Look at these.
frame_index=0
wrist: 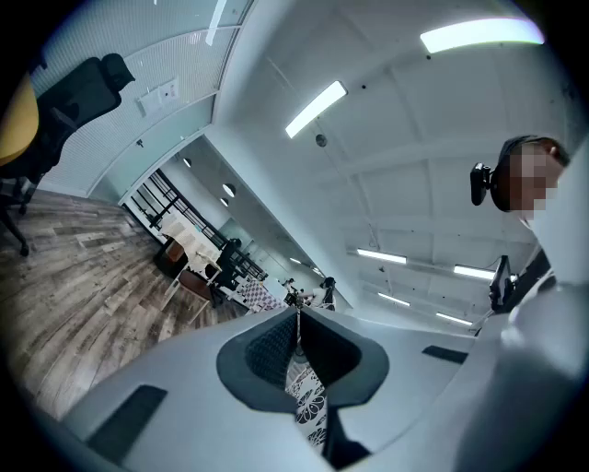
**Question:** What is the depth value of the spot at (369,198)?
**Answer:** 317 centimeters, roughly.

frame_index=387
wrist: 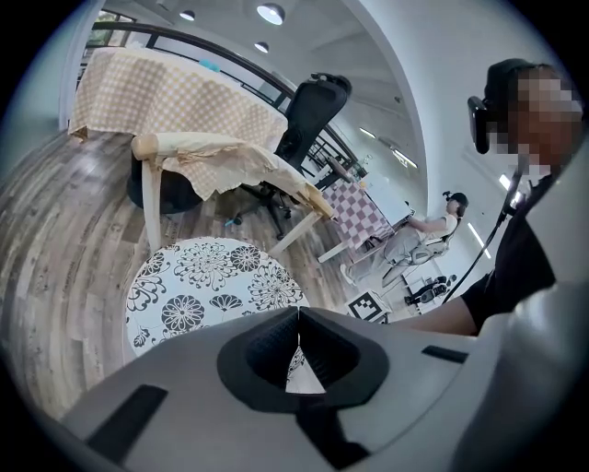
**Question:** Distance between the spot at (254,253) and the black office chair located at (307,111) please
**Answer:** My estimate is 81 centimeters.

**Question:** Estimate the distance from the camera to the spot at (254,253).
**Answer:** Roughly 40 centimeters from the viewpoint.

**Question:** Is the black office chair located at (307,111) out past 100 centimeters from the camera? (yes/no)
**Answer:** No

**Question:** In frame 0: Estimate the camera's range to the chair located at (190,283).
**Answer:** It's about 124 centimeters away.

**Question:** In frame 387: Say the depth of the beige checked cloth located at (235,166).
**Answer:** 22 centimeters or so.

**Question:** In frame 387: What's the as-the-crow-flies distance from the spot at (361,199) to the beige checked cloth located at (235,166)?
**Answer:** ~122 centimeters

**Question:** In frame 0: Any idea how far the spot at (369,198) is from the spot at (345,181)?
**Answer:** They're about 74 centimeters apart.

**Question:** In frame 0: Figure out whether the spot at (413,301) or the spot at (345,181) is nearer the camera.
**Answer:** It's the spot at (345,181).

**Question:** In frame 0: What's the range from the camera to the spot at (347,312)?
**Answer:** I'd estimate 568 centimeters.

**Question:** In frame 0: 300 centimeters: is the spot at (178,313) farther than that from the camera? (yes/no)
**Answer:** No

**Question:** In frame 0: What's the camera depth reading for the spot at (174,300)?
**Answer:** I'd say 133 centimeters.

